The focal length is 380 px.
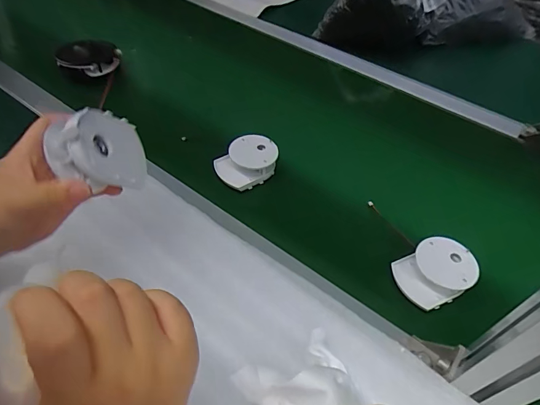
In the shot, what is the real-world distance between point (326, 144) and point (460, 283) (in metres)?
0.764

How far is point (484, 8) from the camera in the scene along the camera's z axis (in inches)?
29.20

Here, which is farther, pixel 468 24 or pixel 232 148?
pixel 468 24

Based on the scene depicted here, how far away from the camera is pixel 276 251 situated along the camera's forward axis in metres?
0.429

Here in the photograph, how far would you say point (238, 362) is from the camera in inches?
13.31

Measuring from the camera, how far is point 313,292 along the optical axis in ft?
1.279

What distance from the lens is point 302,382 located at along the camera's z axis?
285 millimetres

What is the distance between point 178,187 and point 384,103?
0.578 m

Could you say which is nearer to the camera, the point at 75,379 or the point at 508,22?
the point at 75,379

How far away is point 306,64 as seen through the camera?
79.7 cm

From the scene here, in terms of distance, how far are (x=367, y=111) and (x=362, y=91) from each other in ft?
0.305

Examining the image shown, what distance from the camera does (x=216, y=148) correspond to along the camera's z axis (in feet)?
1.813

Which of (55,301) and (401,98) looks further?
(401,98)

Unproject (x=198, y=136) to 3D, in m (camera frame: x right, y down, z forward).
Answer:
(-0.104, -0.096, 0.558)

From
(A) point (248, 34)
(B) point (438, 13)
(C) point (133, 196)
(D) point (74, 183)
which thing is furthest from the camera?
(A) point (248, 34)

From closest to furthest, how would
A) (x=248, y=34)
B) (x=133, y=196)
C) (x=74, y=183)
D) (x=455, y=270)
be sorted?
(x=74, y=183) < (x=455, y=270) < (x=133, y=196) < (x=248, y=34)

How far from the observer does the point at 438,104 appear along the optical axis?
64.3 cm

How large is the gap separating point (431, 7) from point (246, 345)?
667 millimetres

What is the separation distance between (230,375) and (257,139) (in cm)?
29.7

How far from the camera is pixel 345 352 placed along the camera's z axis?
1.109 ft

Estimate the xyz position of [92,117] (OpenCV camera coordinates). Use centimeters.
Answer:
(-14.6, -6.9, 31.2)

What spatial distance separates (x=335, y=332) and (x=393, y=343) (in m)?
0.053

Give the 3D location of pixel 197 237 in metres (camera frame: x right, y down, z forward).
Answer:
(-0.080, 0.039, 0.423)
